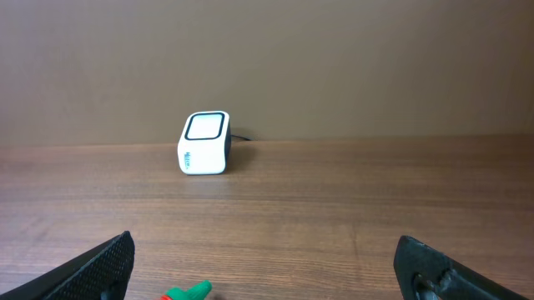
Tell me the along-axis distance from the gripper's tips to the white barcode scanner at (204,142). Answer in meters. 0.386m.
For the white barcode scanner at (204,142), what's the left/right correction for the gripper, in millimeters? 113mm left.
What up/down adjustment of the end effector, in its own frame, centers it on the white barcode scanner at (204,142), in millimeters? 126mm down.
